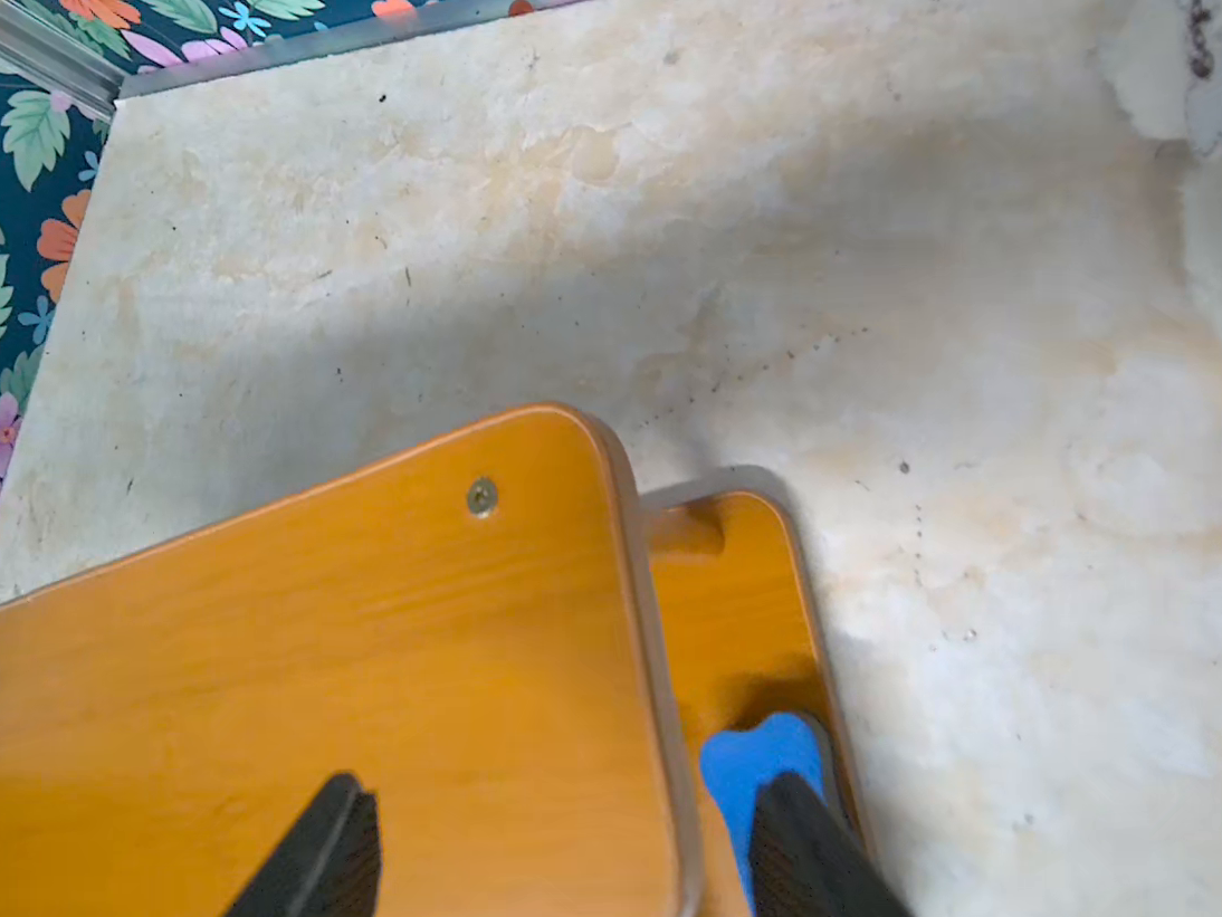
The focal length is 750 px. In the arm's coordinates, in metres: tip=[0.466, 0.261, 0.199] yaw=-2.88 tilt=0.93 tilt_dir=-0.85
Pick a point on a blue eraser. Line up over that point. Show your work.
Blue eraser: pixel (750, 758)
Spot straight below the gripper: (657, 778)
Gap right in the picture ≈ -0.019 m (measured in the arm's xy plane; from this camera angle, the point appears right of the landing spot)
Gap up in the picture ≈ -0.007 m (measured in the arm's xy plane; from this camera angle, the point appears above the landing spot)
Picture right, in the arm's axes = (cos(yaw), sin(yaw)) = (cos(-2.88), sin(-2.88)) = (-0.966, -0.259)
Picture up, in the arm's axes = (-sin(yaw), cos(yaw)) = (0.259, -0.966)
Move = gap right × picture right + gap up × picture up = -0.019 × (-0.966, -0.259) + (-0.007) × (0.259, -0.966) = (0.017, 0.012) m
Goal = tip + move = (0.466, 0.261) + (0.017, 0.012) = (0.483, 0.273) m
Length of the move = √(0.017² + 0.012²) = 0.021 m
Already lined up (within 0.02 m)? 0.021 ≥ 0.02, so no
